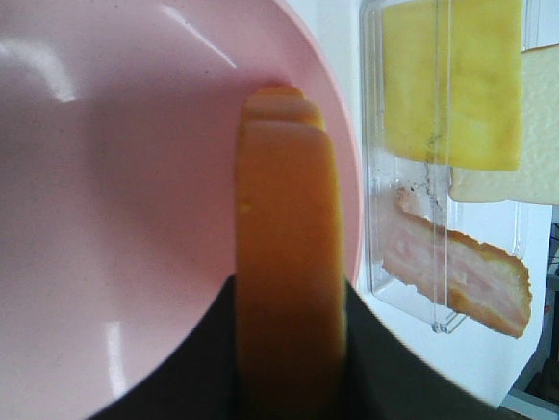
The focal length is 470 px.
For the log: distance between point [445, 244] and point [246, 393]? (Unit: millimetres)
Just about 194 mm.
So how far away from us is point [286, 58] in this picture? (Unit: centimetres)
Approximately 18 cm.
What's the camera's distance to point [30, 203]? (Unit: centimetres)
About 14 cm.
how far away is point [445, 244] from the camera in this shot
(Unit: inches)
Close to 10 in.
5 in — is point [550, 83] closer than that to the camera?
No.
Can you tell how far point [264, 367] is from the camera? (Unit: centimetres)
8 cm or so.
